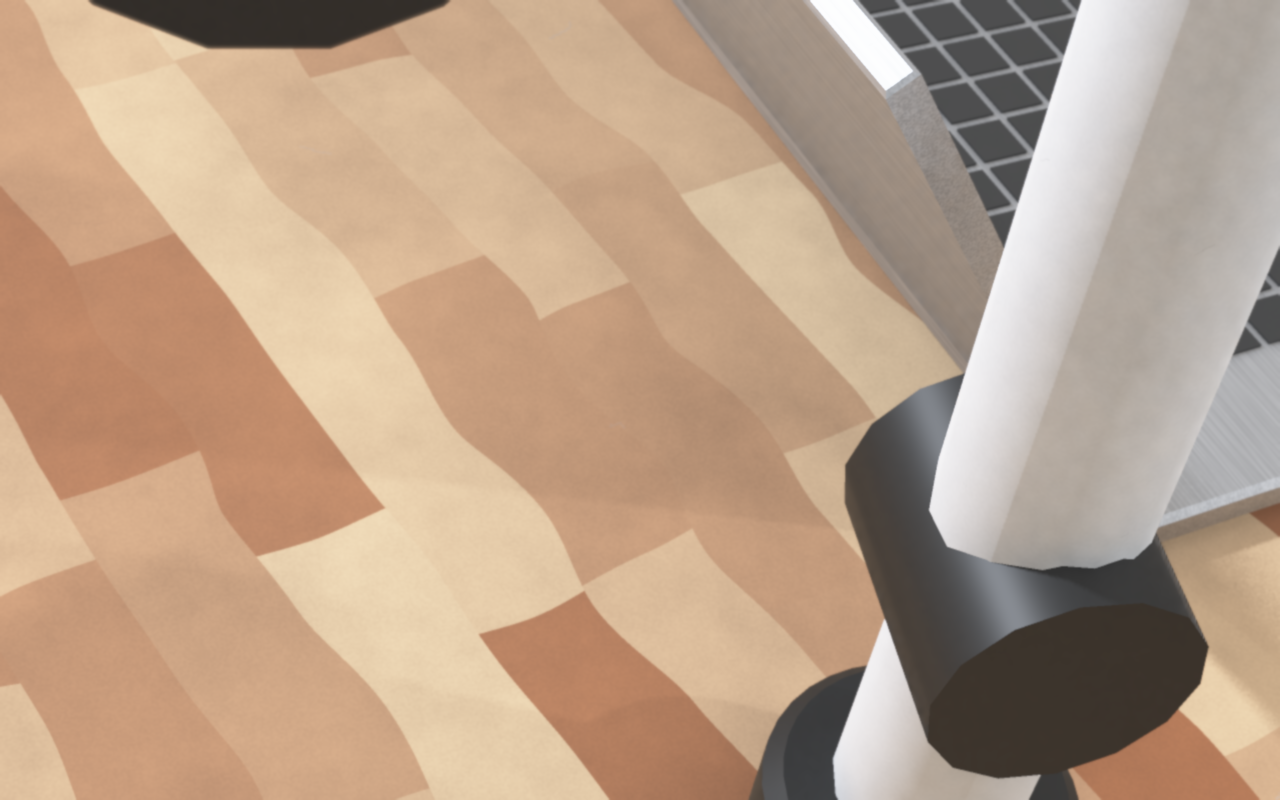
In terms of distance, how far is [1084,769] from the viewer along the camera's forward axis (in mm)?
553

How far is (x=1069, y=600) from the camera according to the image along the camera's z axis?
0.407 metres

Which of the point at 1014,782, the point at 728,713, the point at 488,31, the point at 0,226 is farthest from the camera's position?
the point at 488,31

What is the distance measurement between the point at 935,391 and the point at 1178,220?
10.1 centimetres

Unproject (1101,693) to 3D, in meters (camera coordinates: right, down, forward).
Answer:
(0.088, 0.056, 0.429)

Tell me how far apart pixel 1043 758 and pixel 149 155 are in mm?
339

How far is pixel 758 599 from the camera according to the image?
1.886 feet

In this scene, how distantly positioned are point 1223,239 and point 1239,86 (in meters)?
0.031

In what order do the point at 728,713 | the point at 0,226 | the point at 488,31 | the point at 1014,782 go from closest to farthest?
1. the point at 1014,782
2. the point at 728,713
3. the point at 0,226
4. the point at 488,31

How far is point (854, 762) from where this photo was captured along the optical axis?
1.583 feet

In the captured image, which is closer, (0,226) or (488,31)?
(0,226)

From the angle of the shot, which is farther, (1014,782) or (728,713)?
(728,713)

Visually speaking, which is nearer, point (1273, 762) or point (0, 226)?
point (1273, 762)

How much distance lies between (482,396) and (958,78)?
0.207m

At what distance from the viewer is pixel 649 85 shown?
714mm

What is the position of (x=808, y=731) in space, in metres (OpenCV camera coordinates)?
(0.038, 0.074, 0.505)

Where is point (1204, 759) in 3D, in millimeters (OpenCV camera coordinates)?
(140, 89, 561)

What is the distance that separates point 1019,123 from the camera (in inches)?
27.81

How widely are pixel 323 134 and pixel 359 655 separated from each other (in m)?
0.193

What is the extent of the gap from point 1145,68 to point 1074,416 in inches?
2.81

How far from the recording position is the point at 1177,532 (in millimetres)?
607

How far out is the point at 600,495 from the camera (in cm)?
59.1

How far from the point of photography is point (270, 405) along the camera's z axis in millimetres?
596
